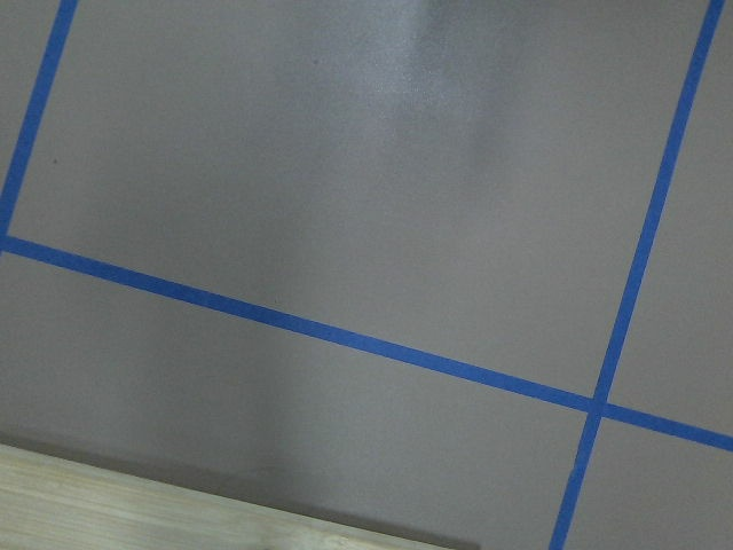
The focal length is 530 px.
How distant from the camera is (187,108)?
33.6cm

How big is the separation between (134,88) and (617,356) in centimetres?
36.2

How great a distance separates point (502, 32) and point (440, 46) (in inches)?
1.70

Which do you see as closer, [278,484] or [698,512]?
[278,484]

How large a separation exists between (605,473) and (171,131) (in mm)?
366

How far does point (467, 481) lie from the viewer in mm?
353

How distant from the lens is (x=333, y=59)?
13.52 inches

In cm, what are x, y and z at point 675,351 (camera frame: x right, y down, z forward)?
(21.1, 5.3, 36.3)

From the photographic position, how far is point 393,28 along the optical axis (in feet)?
1.136

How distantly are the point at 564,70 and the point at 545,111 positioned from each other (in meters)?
0.031

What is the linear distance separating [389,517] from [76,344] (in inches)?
9.04

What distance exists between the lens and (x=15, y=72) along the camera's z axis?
32.8 centimetres

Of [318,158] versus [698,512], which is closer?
[318,158]

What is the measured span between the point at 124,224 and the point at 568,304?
0.294 m

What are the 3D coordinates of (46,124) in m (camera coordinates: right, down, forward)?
(-0.201, -0.093, 0.329)

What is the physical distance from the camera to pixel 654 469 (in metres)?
0.363

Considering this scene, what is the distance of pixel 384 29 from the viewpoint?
34.6 cm

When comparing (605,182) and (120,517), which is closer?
(120,517)

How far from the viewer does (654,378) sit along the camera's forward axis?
36.2cm

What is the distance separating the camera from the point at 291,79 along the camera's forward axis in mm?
341

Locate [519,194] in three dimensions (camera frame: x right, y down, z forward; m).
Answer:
(0.101, -0.053, 0.354)
